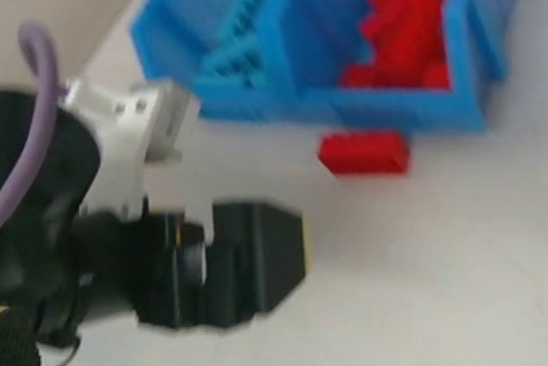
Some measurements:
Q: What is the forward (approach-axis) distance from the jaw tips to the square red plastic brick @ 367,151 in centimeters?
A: around 33.3 cm
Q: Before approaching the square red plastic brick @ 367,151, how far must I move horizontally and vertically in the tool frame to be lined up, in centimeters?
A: right by 1.9 cm, then down by 15.9 cm
